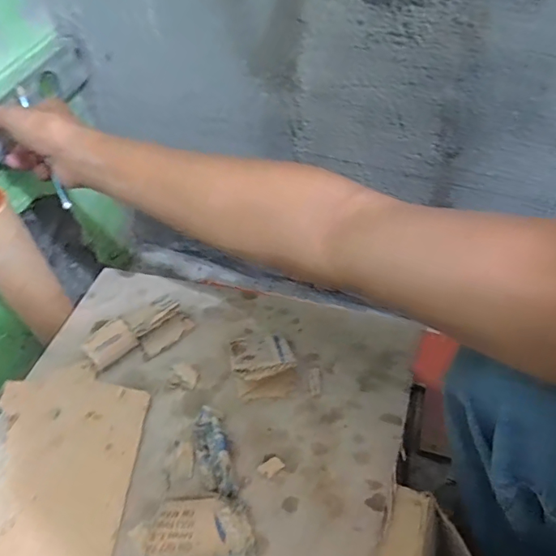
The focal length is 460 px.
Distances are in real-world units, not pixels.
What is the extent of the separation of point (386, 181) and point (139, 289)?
1.046ft

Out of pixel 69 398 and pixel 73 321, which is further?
pixel 73 321

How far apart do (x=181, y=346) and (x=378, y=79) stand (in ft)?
1.11

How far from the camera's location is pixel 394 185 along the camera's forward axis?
567 millimetres

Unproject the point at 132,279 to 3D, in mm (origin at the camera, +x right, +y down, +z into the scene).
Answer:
(-168, 1, 538)

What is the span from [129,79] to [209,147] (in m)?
0.12

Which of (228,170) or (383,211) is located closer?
(383,211)

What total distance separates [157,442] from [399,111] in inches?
15.98

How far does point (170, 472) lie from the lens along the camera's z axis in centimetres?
38.6

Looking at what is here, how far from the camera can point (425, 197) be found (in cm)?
56.7

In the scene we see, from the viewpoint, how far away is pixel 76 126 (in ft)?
1.38

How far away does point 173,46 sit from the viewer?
0.52m

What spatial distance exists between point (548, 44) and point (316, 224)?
27.1cm

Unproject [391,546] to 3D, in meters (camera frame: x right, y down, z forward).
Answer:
(0.084, 0.200, 0.346)

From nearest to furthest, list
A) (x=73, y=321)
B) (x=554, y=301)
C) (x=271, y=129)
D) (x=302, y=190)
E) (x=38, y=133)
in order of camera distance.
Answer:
(x=554, y=301)
(x=302, y=190)
(x=38, y=133)
(x=73, y=321)
(x=271, y=129)

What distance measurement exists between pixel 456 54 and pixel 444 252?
26.2 centimetres

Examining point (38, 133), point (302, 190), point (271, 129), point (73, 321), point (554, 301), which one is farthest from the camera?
point (271, 129)

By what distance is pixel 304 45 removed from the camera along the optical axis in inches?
18.41

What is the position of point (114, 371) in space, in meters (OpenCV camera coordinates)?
(-0.160, 0.091, 0.454)

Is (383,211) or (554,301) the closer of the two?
(554,301)

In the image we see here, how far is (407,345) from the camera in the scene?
1.523 feet

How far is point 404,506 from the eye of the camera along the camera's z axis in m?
0.37

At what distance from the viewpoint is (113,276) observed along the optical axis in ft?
1.79
